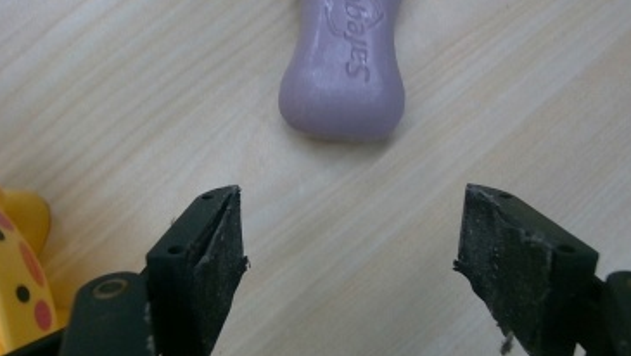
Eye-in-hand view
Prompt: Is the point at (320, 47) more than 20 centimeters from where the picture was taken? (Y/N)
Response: N

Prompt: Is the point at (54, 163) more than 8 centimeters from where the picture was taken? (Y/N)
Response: Y

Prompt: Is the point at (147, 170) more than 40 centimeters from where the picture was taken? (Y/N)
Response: N

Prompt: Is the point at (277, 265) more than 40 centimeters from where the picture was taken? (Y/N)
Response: N

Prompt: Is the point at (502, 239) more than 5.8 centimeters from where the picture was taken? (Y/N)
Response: Y

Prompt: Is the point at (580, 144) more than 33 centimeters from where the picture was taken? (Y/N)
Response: N

